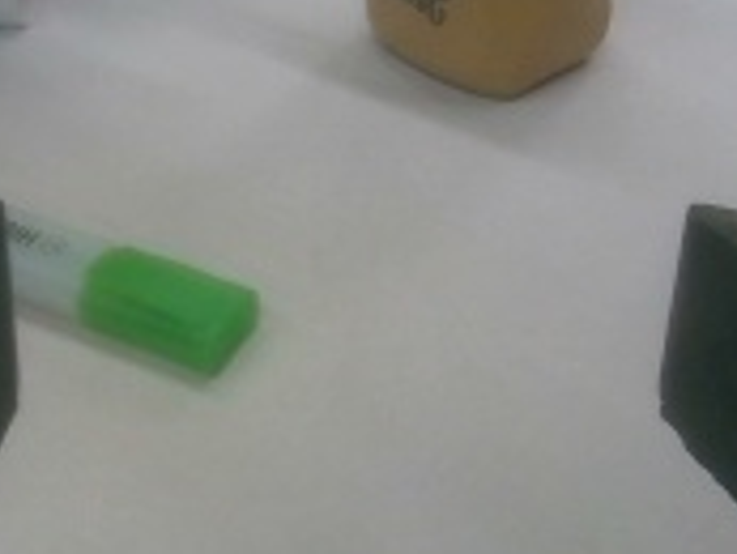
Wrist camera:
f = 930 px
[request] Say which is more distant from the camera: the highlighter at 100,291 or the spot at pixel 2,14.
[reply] the spot at pixel 2,14
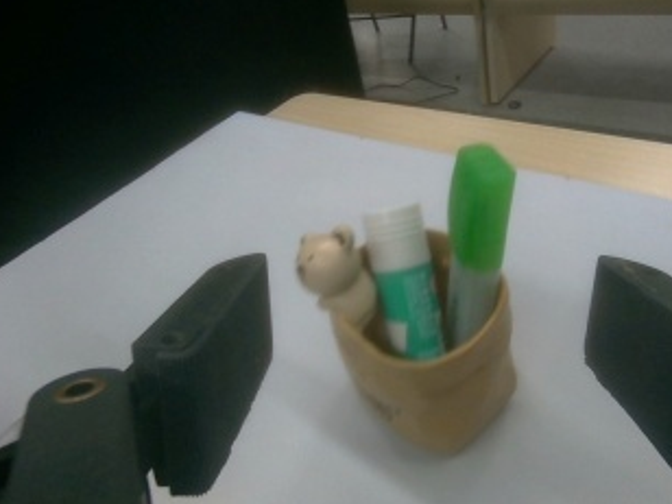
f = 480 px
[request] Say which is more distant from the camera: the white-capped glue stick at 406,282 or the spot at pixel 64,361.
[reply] the spot at pixel 64,361
